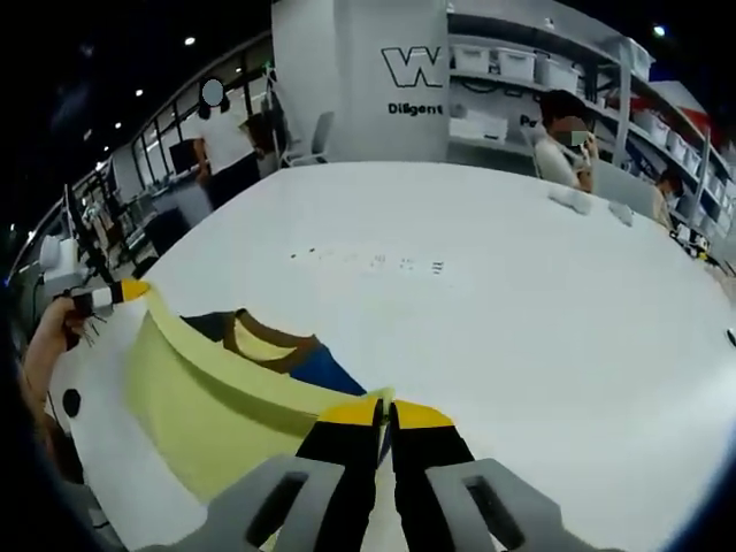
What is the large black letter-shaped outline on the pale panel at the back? It is a large outlined letter W.
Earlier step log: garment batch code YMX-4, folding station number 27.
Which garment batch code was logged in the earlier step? YMX-4
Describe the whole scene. A gripper with yellow tips works at a big white table, where a garment is laid out and another yellow-tipped tool is at the left. Behind the table are several people, a pale panel with lettering, and shelves holding white bins. The room has a dark ceiling with small bright lights.
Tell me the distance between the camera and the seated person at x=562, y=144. 73.7 cm
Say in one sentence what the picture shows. Two yellow-tipped grippers hold a piece of clothing on a white table in an indoor workspace with people in the background.
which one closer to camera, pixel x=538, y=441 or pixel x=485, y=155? Pixel x=538, y=441
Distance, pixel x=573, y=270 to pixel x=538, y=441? 28.8 cm
